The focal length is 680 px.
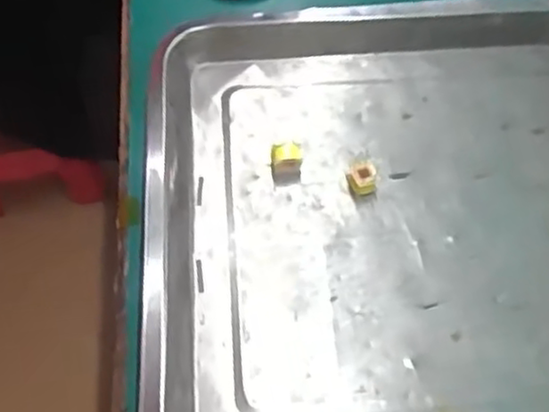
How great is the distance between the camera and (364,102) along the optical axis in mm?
421

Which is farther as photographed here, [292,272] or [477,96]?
[477,96]

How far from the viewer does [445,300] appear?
1.152ft

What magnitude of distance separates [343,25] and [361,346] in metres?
0.200

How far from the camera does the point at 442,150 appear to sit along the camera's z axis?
401mm

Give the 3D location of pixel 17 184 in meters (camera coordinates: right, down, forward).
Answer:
(-0.428, -0.034, 1.146)

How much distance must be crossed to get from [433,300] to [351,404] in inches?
2.84

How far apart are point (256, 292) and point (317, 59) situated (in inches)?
6.41

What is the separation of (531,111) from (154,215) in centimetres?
23.4

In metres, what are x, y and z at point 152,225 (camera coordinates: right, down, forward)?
(-0.060, 0.010, 0.338)

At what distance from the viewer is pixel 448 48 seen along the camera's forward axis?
433 millimetres

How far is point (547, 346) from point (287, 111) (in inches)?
7.77

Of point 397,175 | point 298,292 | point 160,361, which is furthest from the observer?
point 397,175

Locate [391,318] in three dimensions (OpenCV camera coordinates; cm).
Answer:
(6.0, 5.8, 34.6)

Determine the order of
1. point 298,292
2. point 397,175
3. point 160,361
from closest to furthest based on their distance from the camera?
point 160,361 < point 298,292 < point 397,175

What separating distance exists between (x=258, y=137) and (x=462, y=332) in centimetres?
16.1

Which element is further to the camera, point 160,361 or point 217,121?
point 217,121

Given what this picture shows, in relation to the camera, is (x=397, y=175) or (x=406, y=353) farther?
(x=397, y=175)

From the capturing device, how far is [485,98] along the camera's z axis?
418 mm

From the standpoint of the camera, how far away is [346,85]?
42.4 cm

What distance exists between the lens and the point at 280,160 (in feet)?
1.261

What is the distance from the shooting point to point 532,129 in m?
0.408

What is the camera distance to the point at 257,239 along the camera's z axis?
367 millimetres
